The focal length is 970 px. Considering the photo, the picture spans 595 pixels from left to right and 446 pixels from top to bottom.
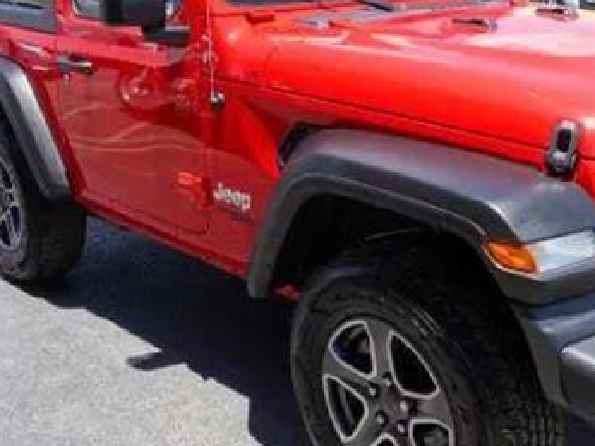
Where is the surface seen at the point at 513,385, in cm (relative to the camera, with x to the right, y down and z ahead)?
(52, 39, 231)

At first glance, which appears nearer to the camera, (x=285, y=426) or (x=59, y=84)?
(x=285, y=426)

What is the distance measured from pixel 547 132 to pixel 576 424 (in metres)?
1.45

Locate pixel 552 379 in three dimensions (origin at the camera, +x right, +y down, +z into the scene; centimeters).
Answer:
(57, 35, 212)

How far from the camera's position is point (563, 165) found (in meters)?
2.18

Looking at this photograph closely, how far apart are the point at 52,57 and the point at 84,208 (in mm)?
676

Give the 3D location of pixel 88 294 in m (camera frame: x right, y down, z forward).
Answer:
(-0.98, 0.33, 4.74)

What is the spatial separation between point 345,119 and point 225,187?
68 cm

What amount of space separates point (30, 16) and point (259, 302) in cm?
157

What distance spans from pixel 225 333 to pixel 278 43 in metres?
1.59

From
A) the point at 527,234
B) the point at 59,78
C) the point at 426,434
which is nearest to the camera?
the point at 527,234

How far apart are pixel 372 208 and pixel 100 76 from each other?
4.73ft

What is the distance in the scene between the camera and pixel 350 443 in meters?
2.81

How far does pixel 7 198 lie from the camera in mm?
4664

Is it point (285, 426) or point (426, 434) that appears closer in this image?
point (426, 434)

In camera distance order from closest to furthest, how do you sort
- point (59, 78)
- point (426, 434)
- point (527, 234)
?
point (527, 234) → point (426, 434) → point (59, 78)

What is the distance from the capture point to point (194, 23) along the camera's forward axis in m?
3.15

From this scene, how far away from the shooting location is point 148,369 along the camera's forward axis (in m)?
3.93

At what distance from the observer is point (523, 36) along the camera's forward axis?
2.92 meters

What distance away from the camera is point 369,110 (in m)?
2.61

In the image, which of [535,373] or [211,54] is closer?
[535,373]

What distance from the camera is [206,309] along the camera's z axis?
14.6 feet

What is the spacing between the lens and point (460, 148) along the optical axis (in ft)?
7.83
